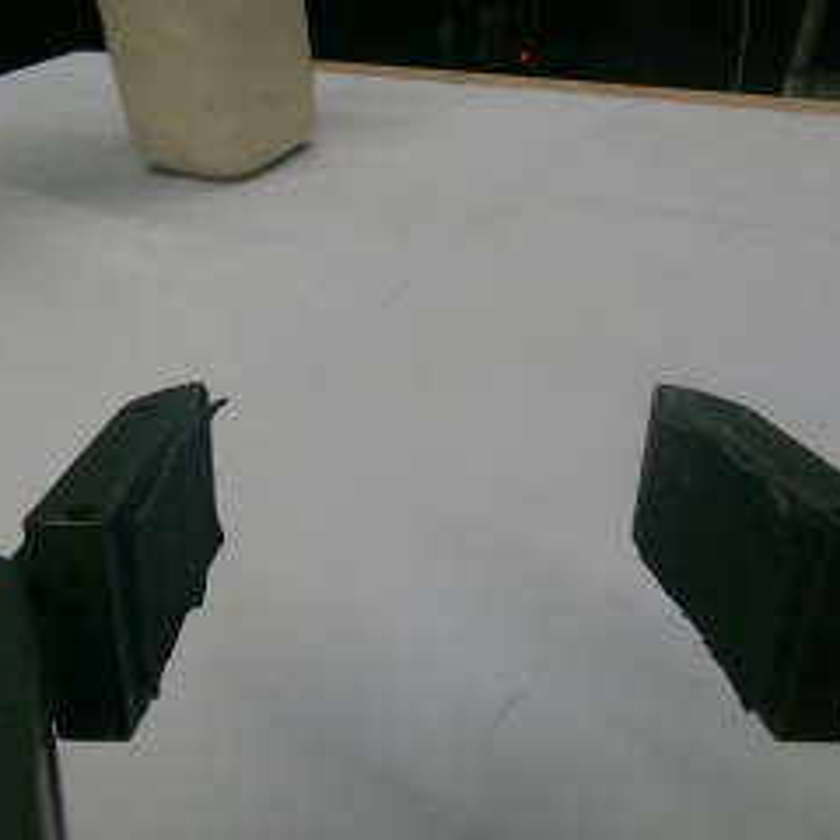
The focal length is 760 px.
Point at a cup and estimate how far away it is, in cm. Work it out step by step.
Position in the image: (208, 78)
Edges: (120, 91), (313, 91)
Apparent size = 313 - 120 = 193 px
True size ≈ 9.5 cm
Distance = focal length · true size / apparent size = 760 · 9.5 / 193 = 37.4 cm
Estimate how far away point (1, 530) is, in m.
0.195
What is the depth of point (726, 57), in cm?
142.3
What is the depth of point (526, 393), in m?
0.221
